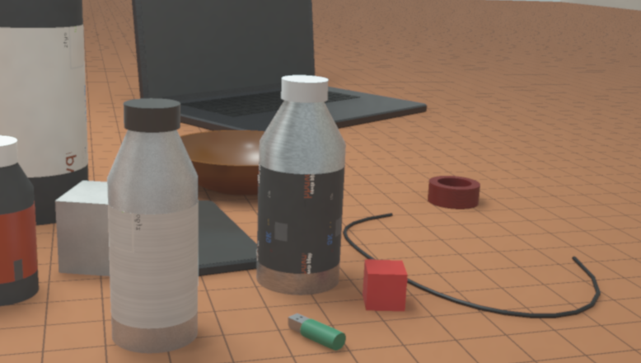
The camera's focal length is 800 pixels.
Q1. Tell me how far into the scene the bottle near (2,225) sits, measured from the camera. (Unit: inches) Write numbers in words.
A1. Nineteen inches.

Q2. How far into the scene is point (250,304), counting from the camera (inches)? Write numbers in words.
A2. Twenty inches.

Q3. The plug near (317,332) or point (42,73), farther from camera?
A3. Point (42,73).

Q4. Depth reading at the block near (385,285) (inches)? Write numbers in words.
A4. Twenty inches.

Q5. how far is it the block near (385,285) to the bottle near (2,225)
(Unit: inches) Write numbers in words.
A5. Nine inches.

